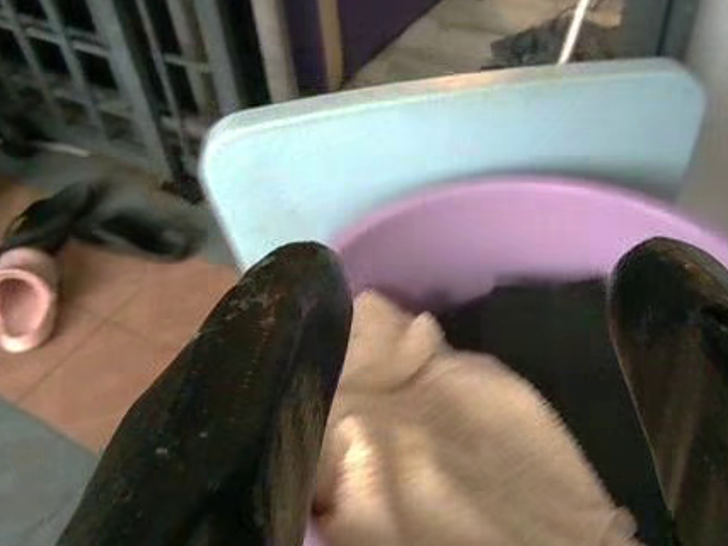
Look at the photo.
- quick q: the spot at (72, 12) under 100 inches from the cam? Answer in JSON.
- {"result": true}
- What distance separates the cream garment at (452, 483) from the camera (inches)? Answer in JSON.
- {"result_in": 14.1}
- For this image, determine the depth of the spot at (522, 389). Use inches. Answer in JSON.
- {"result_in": 16.8}
